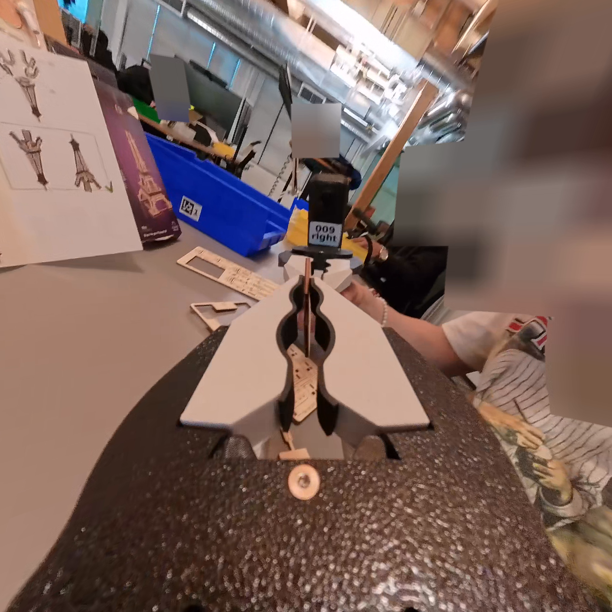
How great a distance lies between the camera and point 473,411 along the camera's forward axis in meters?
0.067

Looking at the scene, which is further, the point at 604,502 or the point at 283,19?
the point at 283,19

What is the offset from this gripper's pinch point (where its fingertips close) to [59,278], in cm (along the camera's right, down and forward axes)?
(-21.4, -0.9, 7.0)

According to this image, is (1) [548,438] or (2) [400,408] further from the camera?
(1) [548,438]

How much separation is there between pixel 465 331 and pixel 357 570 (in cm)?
47.0

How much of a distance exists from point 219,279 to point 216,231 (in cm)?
17.0

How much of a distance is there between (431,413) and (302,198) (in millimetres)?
2643

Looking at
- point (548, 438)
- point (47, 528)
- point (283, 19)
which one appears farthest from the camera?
point (283, 19)

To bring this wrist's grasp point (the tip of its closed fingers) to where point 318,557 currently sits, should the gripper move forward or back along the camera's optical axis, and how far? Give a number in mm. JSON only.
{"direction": "back", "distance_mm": 112}

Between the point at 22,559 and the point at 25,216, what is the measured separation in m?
0.241

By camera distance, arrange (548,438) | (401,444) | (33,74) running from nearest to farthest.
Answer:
(401,444) < (33,74) < (548,438)

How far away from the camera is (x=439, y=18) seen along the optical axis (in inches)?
115.24

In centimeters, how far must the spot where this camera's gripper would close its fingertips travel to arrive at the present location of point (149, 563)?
12.7

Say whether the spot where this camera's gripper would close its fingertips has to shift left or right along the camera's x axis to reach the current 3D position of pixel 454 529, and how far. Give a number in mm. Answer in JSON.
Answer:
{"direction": "right", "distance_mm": 26}

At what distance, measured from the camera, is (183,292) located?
11.78 inches

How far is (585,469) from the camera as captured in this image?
0.793 feet

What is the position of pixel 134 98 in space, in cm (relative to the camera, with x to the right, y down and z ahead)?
(-175.3, -212.0, 261.7)

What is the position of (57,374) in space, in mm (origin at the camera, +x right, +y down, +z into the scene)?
(-153, 42, 158)

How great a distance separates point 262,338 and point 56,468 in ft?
0.419

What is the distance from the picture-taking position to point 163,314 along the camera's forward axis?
0.251m

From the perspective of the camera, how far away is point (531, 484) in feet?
0.854

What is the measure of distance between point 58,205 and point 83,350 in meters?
0.143

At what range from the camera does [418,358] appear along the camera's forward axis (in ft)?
0.276

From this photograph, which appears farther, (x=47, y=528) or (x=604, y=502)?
(x=604, y=502)

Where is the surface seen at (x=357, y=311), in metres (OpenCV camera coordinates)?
(0.021, 0.002, 0.106)

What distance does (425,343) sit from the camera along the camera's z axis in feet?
1.422

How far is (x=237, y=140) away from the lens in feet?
6.866
